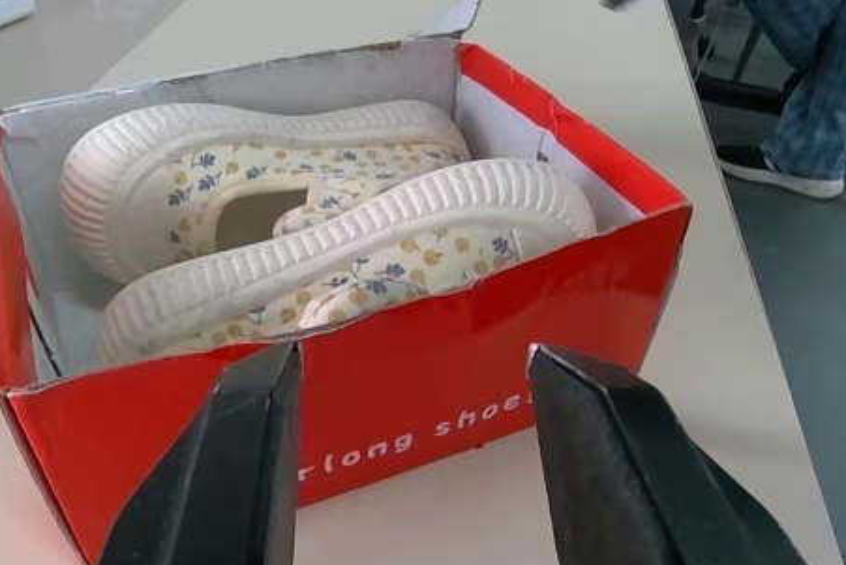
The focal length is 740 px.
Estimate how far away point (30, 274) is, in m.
0.248
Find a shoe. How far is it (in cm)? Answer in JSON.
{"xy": [167, 184], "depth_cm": 24.7}
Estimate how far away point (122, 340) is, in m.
0.201
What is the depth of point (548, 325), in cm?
20.4
